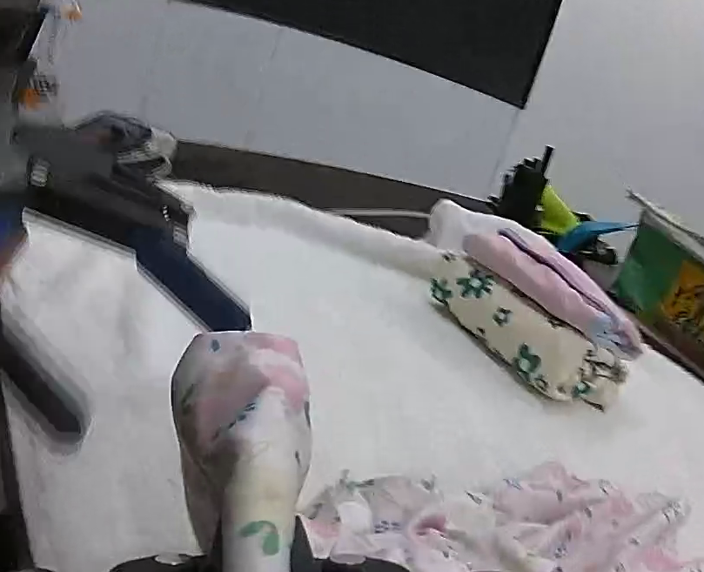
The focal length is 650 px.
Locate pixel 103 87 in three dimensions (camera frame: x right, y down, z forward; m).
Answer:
(-0.771, -0.660, 1.898)

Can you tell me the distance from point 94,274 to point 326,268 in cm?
21.9

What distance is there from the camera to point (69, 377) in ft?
0.972

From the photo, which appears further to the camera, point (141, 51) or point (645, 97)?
point (645, 97)

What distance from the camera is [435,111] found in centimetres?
254.5

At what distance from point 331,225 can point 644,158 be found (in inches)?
101.15

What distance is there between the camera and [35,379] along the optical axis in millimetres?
175

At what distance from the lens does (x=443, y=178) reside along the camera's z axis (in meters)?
2.713

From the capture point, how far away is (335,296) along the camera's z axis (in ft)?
1.674

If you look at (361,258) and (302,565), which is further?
(361,258)

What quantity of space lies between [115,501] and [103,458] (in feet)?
0.086

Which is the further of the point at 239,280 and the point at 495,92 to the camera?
the point at 495,92

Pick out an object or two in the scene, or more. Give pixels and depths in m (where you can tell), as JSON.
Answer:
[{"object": "thin crumpled garment", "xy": [542, 532]}, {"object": "green zip-up plastic bag", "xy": [699, 306], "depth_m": 0.746}, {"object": "counter", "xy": [394, 393], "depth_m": 0.402}]

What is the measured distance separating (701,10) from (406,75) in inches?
59.30

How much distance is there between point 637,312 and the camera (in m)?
0.829

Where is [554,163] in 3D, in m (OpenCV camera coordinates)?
(0.973, -0.599, 2.946)

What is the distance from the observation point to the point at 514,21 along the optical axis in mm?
2512

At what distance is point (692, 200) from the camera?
2562mm
